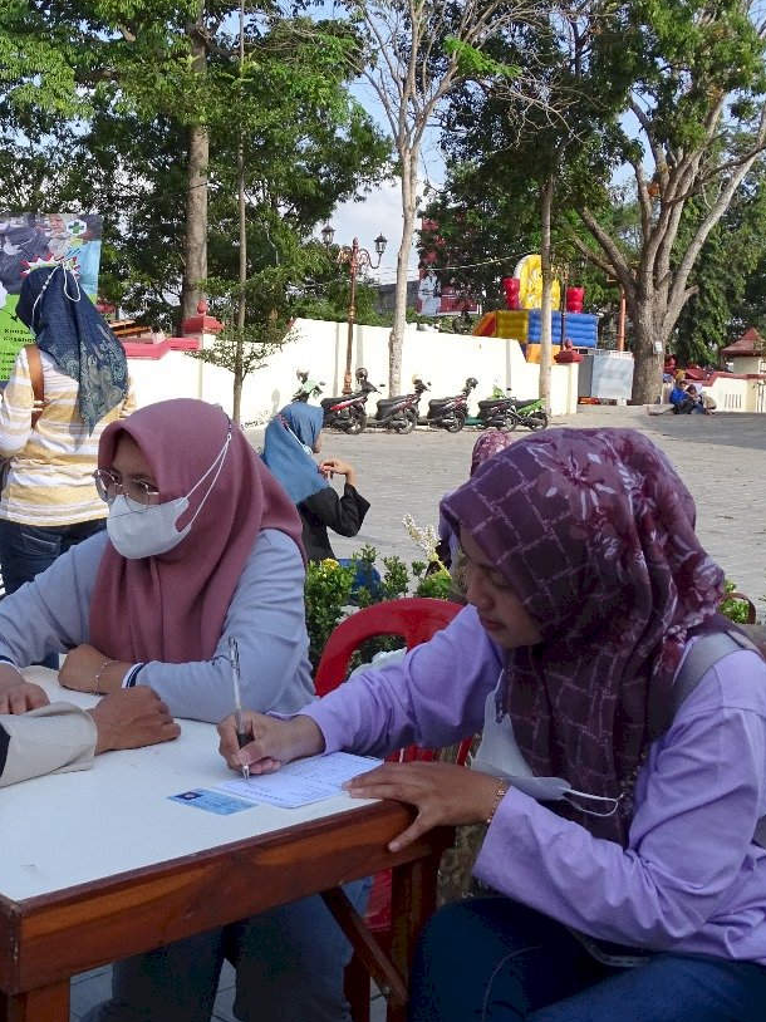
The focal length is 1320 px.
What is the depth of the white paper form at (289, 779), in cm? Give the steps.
Opposite edges: (213, 788), (383, 760)
Physical size: about 24.9 cm
Size in the image = sqrt((383 - 213)^2 + (788 - 760)^2) = 172 px
Depth = focal length * physical size / size in the image = 1320 * 24.9 / 172 = 191.1 cm
